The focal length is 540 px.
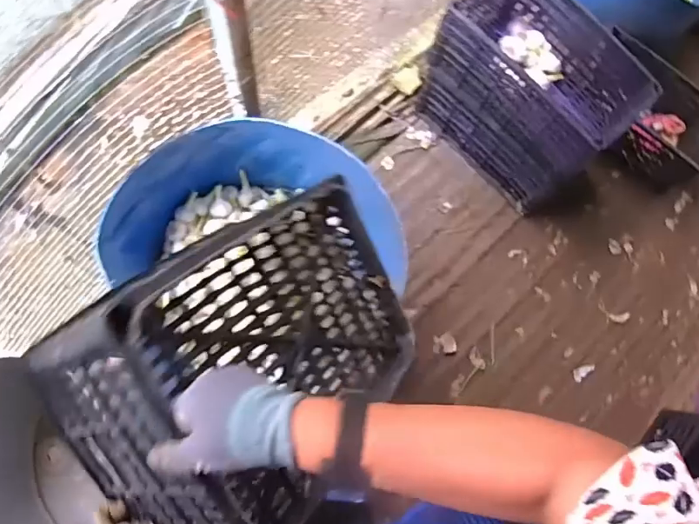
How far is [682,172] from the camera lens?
1.516m

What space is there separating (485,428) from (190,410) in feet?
0.752

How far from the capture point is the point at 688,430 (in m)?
1.302

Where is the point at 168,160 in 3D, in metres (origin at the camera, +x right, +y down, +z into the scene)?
(-0.460, -0.268, 1.296)

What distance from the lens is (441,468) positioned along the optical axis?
1.087 ft

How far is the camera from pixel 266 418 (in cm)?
38.2

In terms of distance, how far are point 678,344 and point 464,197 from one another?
838 millimetres

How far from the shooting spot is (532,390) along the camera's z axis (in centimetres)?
136.5

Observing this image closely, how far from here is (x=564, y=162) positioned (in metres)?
1.118

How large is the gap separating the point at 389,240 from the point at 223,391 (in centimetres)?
59.4

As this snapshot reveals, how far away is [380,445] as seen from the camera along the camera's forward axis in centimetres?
35.7

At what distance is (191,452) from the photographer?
0.391 meters

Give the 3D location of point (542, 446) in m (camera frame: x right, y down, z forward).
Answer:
(0.124, 0.118, 0.315)

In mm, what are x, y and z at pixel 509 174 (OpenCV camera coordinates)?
(413, -239, 1356)

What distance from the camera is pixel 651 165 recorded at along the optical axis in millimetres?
1528
